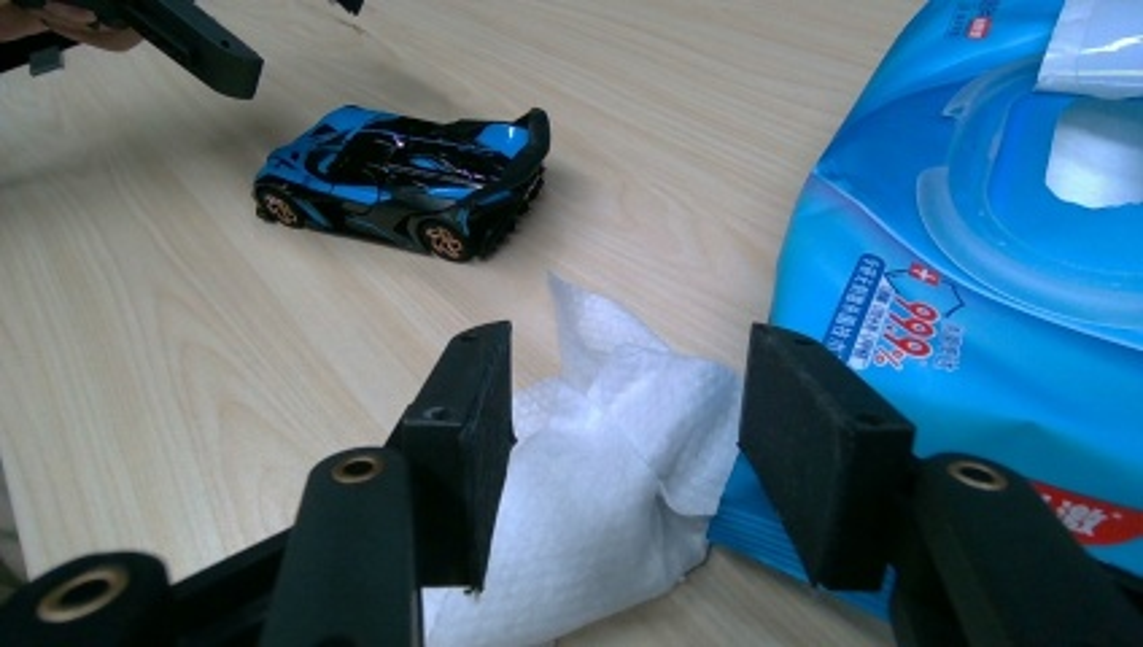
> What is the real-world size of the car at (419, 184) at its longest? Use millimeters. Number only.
129
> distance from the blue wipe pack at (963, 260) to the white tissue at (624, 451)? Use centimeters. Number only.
9.4
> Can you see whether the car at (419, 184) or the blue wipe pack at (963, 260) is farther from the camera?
car
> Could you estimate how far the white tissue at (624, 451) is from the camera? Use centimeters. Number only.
15.2
